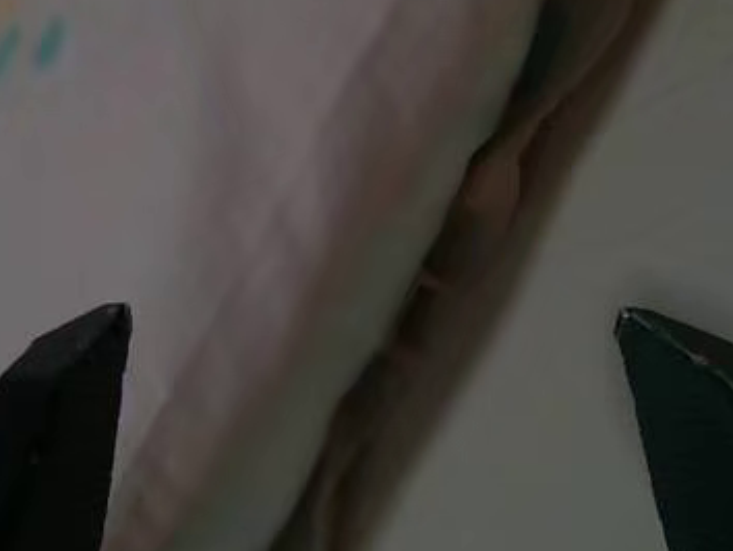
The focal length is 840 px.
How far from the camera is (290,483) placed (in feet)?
0.82

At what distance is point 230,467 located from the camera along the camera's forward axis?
0.22 metres

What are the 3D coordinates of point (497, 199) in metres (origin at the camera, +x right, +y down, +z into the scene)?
(0.035, -0.020, 0.226)

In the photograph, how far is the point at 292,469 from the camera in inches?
9.69

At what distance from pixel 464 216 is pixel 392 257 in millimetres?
26

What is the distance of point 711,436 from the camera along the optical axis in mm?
90

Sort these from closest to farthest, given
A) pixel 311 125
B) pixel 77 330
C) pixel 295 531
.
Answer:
1. pixel 77 330
2. pixel 311 125
3. pixel 295 531

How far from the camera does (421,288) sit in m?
0.25

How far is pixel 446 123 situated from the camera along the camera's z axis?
201 millimetres

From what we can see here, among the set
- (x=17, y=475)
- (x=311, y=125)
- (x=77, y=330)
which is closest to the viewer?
(x=17, y=475)

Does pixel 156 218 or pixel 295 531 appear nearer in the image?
pixel 156 218

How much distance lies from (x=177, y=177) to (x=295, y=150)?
1.19 inches

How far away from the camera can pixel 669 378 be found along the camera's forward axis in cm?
10.1

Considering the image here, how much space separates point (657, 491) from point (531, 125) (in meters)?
0.13

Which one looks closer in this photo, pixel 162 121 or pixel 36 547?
pixel 36 547

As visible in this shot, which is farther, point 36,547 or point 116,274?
point 116,274

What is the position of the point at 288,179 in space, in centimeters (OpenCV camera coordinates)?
(-1.8, -2.2, 19.1)

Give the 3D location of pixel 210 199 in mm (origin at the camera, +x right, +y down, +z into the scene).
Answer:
(-37, -18, 194)

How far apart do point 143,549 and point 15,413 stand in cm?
15.7

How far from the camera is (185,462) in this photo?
210 mm

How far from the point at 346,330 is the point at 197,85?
73 mm

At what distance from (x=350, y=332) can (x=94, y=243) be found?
72mm

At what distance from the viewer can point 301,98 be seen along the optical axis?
0.19 metres
